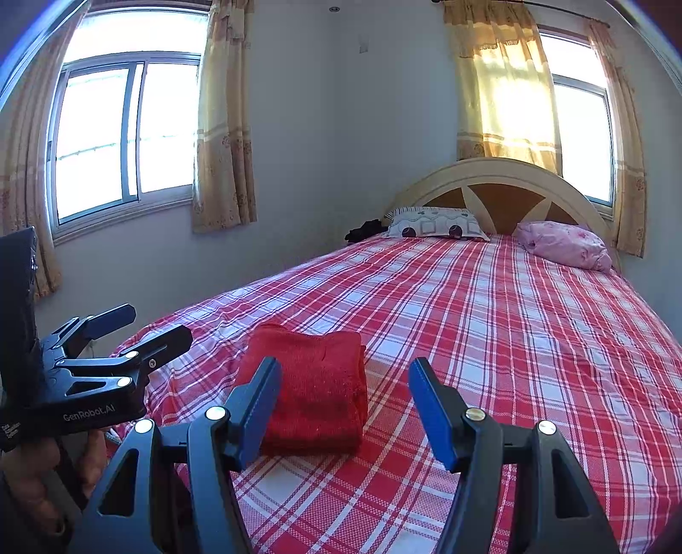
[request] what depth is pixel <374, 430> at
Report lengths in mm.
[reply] Roughly 321mm.
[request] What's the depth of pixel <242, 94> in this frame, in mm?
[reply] Roughly 1172mm.
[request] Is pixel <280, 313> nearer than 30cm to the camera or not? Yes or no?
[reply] No.
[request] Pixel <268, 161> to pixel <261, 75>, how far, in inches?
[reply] Roughly 28.1in.
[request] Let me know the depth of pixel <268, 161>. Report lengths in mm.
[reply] Roughly 1600mm.
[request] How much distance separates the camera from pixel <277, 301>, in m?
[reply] Roughly 0.701m.
